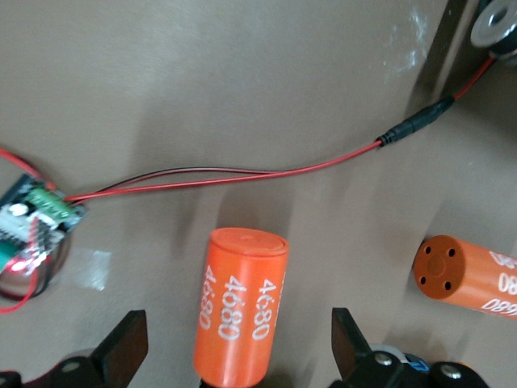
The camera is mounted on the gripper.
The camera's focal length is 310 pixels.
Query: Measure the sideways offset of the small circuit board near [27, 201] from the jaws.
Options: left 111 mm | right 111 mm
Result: left 111 mm
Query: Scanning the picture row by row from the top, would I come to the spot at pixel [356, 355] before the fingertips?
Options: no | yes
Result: no
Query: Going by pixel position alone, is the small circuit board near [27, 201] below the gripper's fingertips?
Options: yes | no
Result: no
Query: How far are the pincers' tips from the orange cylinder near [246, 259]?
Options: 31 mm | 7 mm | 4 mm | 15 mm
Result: 31 mm
